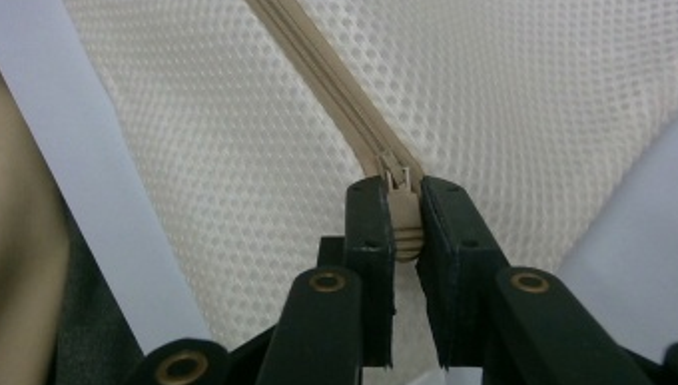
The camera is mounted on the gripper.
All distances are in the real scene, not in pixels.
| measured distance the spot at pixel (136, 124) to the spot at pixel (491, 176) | 5 inches |
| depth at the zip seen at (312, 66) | 4 inches |
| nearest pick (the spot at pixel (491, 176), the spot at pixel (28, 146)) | the spot at pixel (491, 176) |
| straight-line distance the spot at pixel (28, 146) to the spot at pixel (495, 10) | 9 inches |
